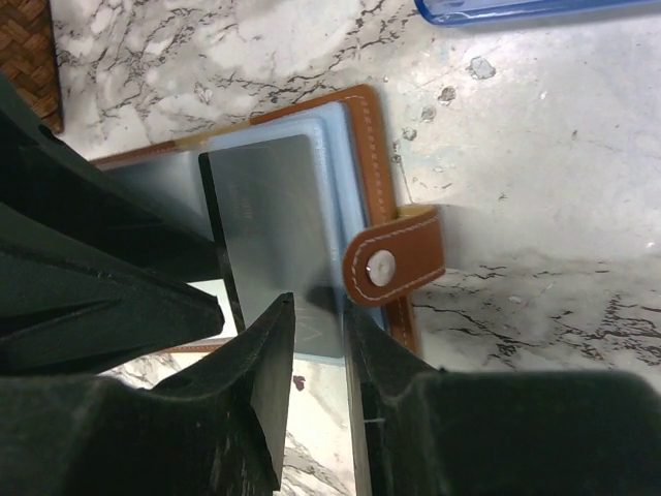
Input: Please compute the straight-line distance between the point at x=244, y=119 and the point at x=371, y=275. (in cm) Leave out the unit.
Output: 10
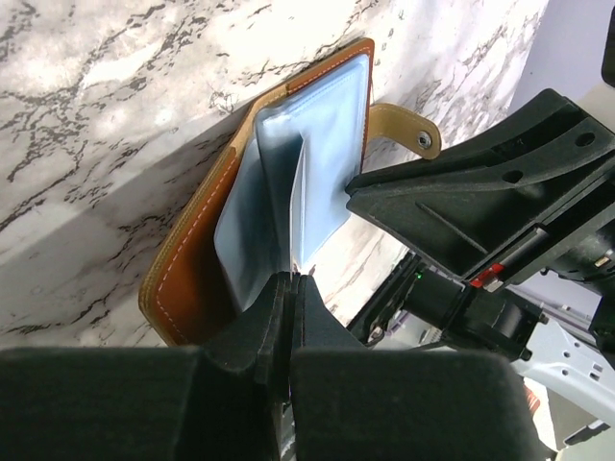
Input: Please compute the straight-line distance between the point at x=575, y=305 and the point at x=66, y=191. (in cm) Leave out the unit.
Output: 76
